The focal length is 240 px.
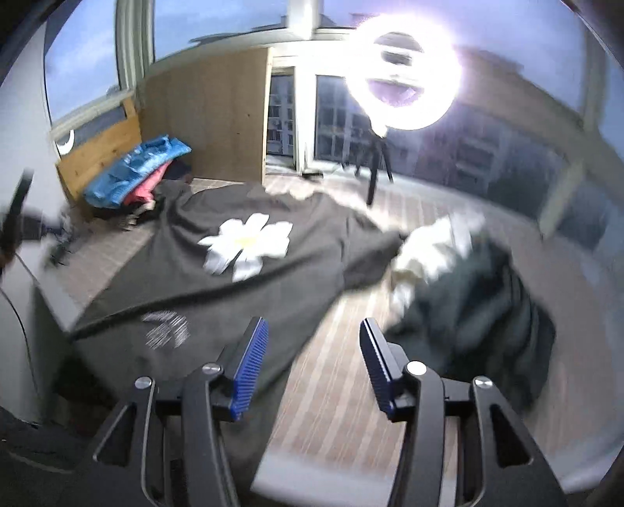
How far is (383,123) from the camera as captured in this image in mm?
463

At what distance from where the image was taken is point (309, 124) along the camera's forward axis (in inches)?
24.54

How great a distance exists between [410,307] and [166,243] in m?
0.498

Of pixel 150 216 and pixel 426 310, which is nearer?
pixel 426 310

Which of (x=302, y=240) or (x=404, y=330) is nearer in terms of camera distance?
(x=404, y=330)

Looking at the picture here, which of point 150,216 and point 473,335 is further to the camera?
point 150,216

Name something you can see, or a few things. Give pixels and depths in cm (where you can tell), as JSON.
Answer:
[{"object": "plaid-covered table", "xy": [335, 390], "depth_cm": 28.2}, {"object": "dark grey T-shirt", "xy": [249, 284], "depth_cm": 39.8}, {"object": "ring light", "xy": [401, 74]}]

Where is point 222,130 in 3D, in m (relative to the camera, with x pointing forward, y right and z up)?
(0.575, -0.252, 0.370)

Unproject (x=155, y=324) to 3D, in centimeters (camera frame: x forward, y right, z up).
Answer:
(33.1, -26.2, -10.8)

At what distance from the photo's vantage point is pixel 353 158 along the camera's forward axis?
0.694 m

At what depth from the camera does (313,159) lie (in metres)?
0.724

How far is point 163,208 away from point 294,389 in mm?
532

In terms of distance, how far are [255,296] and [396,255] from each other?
269mm

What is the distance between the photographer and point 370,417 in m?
0.254

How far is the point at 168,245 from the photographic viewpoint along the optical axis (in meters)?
0.456

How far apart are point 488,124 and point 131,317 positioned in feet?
3.310

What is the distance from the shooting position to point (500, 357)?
0.812ft

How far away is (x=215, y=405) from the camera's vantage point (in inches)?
2.48
